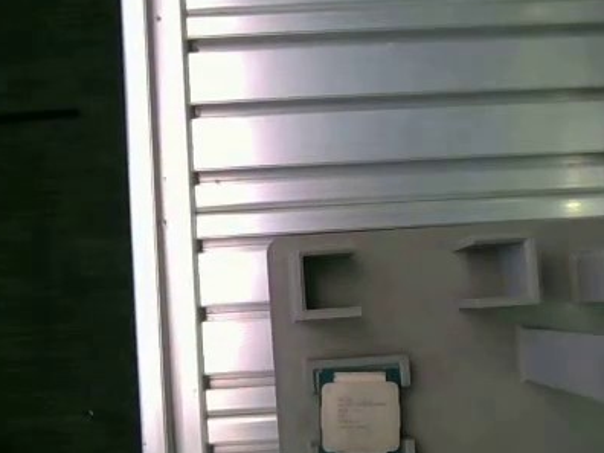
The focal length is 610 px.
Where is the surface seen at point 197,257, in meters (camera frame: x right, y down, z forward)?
(-0.062, 0.018, 0.358)

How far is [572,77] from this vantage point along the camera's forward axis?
0.374m

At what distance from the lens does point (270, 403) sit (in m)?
0.346

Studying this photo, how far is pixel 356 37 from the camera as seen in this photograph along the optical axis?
37.4 cm

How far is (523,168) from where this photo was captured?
36.7 centimetres

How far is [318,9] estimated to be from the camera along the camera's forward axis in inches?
14.80

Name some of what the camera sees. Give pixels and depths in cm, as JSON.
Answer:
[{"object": "cpu", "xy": [360, 415], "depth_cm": 32.5}, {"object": "tray", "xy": [470, 353], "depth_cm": 34.6}]

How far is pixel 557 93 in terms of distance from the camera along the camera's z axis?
14.75 inches

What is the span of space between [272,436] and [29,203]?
1023 mm

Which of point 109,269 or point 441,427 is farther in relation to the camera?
point 109,269

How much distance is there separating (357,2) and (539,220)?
0.558ft

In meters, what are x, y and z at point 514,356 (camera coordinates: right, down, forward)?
(0.124, 0.075, 0.347)

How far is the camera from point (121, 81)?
1.245 m

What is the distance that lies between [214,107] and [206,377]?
160mm

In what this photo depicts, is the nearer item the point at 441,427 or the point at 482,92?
the point at 441,427

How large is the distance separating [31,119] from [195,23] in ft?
3.154

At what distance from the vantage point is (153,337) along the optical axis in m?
0.348
